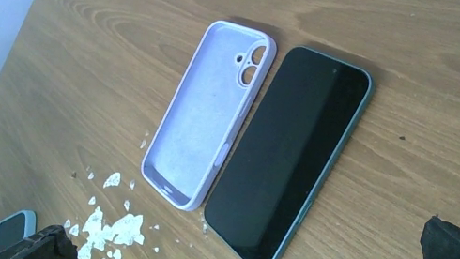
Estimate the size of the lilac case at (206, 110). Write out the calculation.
Physical size: about 15.1 cm
Opposite edges: (165, 196), (247, 28)
Size in pixels = sqrt((247 - 165)^2 + (196 - 28)^2) = 187 px
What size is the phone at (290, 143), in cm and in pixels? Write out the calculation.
Physical size: about 14.4 cm
Opposite edges: (233, 249), (337, 59)
Size in pixels = sqrt((337 - 233)^2 + (249 - 59)^2) = 217 px
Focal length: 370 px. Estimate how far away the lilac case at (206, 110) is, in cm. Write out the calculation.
Depth = focal length * physical size / size in pixels = 370 * 15.1 / 187 = 29.9 cm
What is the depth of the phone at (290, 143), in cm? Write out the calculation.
Depth = focal length * physical size / size in pixels = 370 * 14.4 / 217 = 24.6 cm
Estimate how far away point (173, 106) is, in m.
0.32
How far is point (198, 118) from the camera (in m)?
0.31
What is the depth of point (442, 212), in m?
0.19
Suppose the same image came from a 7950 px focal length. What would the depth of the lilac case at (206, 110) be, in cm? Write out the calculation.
Depth = focal length * physical size / size in pixels = 7950 * 15.1 / 187 = 642.0 cm
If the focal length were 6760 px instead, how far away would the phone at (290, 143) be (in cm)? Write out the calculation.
Depth = focal length * physical size / size in pixels = 6760 * 14.4 / 217 = 448.6 cm
